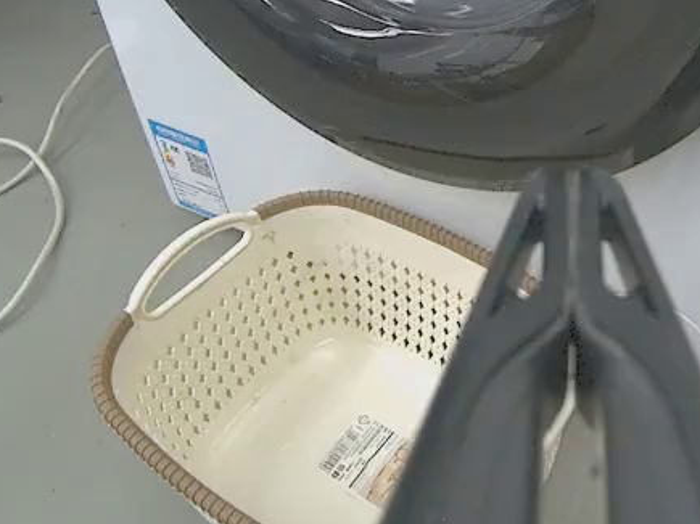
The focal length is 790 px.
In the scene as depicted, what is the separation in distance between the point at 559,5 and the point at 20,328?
610 millimetres

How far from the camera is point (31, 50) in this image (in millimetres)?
1181

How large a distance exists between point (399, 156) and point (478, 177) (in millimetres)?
63

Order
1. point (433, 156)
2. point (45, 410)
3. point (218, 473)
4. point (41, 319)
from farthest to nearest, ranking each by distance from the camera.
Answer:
point (41, 319), point (45, 410), point (218, 473), point (433, 156)

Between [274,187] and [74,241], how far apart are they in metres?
0.266

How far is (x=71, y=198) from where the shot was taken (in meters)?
0.941

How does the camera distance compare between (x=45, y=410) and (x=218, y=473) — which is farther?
(x=45, y=410)

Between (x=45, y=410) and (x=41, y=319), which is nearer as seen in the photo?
(x=45, y=410)

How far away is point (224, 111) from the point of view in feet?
2.290

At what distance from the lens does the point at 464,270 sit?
0.610 m

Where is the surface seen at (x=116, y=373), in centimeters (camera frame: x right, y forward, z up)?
(-14.9, 58.8, -7.1)

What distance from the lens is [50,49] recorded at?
1176mm

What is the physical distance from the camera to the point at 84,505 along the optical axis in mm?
686

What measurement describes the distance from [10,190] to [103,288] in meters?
0.213

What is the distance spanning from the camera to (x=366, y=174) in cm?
64.0

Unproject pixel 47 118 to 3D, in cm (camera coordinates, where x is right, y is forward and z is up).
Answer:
(-36.0, 105.6, 18.0)

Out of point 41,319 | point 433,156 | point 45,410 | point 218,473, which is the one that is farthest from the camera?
point 41,319

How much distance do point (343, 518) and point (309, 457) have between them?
60 mm

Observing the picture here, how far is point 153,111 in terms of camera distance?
0.762 m

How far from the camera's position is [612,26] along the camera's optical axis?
0.374 m

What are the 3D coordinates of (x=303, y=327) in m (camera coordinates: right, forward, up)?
(-0.037, 0.727, -0.054)

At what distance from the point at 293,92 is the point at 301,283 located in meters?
0.198

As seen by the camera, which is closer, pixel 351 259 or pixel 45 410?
pixel 351 259
